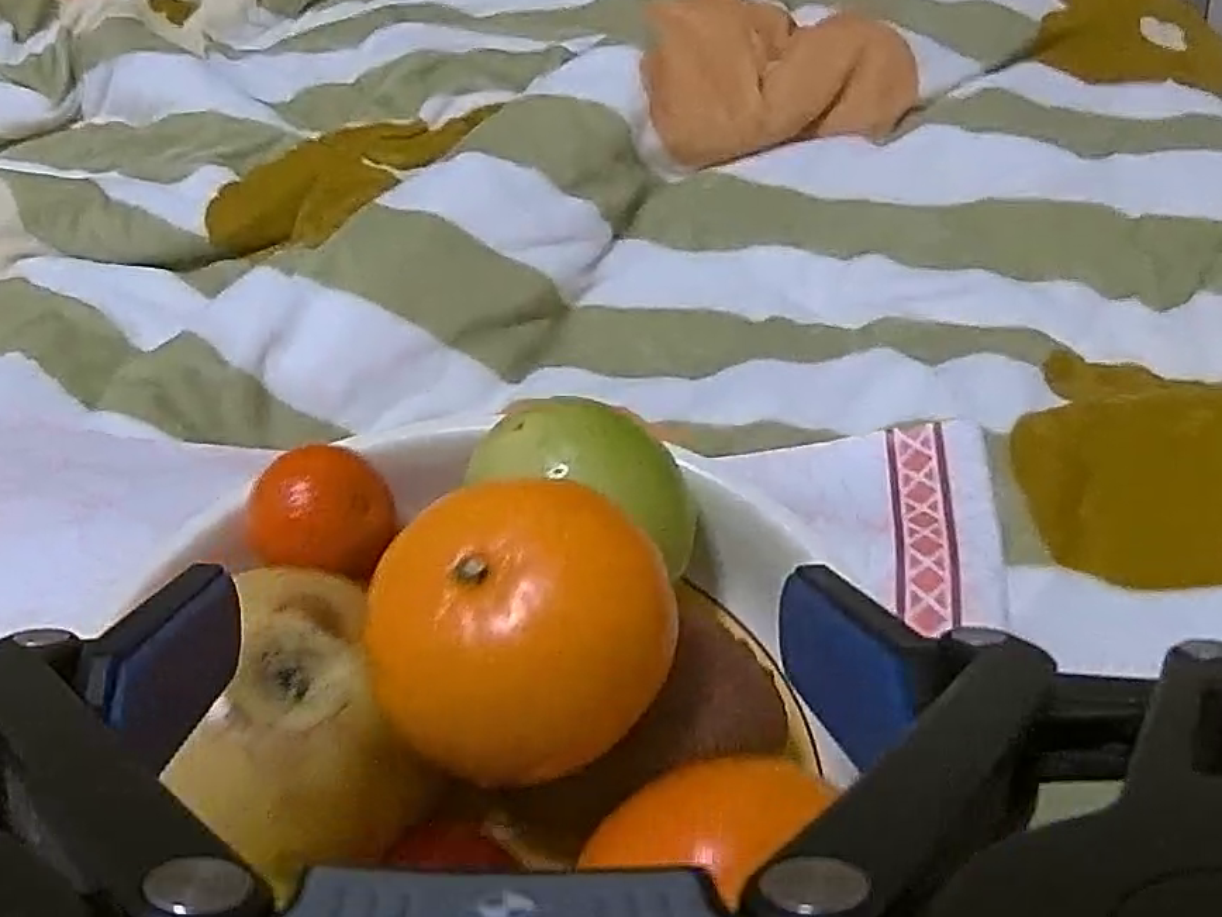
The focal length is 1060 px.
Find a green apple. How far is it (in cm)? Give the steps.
Pixel: (584, 441)
Endpoints: (498, 424), (695, 516)
Size in pixels = sqrt((695 - 498)**2 + (516 - 424)**2) = 217 px
True size ~ 5.0 cm
Distance = focal length * true size / size in pixels = 1060 * 5.0 / 217 = 24.4 cm
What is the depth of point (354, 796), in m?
0.190
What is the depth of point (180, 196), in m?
0.744
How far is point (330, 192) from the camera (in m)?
0.698
